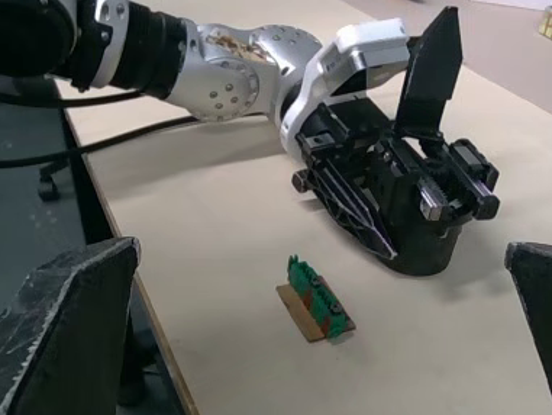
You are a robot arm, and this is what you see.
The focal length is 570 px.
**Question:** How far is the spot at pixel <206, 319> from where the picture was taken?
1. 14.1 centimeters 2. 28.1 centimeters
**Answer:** 2

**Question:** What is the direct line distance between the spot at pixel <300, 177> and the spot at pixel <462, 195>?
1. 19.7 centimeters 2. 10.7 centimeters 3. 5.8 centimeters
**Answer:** 2

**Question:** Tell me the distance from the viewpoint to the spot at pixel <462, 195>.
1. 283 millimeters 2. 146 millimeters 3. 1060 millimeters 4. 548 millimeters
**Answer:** 1

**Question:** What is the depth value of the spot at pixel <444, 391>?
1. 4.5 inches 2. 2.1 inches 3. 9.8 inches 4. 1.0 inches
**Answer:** 3

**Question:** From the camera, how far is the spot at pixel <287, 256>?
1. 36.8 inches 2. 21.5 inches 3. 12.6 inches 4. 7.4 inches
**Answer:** 3

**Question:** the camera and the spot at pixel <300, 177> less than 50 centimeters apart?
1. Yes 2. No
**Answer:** 1

